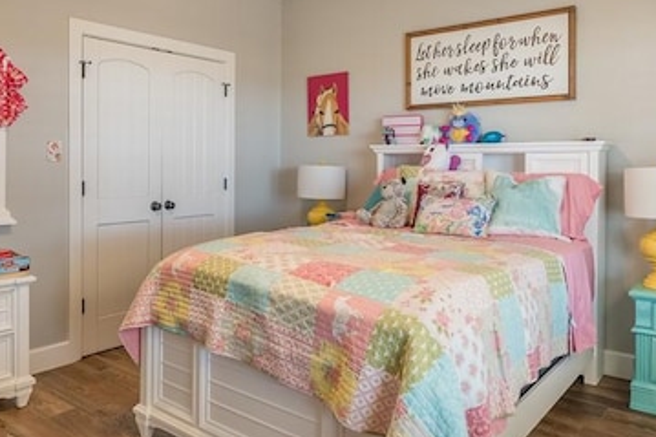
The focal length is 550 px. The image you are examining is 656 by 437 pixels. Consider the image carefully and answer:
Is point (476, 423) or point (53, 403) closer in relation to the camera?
point (476, 423)

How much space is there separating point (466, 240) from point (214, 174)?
212cm

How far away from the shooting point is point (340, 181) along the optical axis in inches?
167

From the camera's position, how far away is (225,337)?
6.67 ft

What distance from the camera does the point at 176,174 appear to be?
12.7 ft

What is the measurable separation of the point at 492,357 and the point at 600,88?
2168 millimetres

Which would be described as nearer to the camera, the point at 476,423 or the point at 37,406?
the point at 476,423

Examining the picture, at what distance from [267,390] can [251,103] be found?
292cm

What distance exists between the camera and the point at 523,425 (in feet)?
7.56

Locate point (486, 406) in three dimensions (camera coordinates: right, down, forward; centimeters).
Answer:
(47, 55, 173)

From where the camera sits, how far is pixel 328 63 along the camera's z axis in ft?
14.5

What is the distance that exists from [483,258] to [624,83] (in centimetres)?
169

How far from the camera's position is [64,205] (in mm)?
3219

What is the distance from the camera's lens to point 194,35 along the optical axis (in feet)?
12.8

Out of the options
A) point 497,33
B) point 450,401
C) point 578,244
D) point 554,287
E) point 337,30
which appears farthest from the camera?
point 337,30

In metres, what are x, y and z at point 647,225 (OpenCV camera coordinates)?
(1.77, 0.03, 3.19)

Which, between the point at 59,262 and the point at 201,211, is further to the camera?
the point at 201,211

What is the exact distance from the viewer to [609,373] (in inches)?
133

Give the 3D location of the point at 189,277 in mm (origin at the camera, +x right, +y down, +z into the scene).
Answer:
(-561, 228, 2196)

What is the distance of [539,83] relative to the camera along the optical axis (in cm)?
347

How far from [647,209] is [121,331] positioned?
2521 millimetres

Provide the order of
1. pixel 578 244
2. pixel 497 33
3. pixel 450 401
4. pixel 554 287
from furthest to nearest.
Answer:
pixel 497 33 → pixel 578 244 → pixel 554 287 → pixel 450 401

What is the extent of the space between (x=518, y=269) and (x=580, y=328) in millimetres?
718
